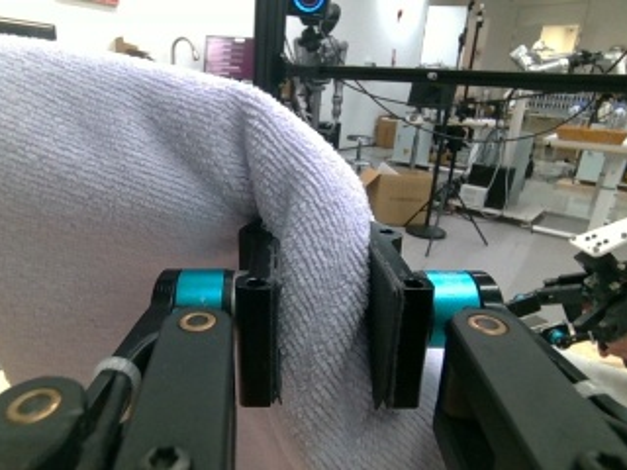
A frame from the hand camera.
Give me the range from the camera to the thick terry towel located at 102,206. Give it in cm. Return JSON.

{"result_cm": 9}

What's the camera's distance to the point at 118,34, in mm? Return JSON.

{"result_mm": 2999}

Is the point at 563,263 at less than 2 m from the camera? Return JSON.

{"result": false}

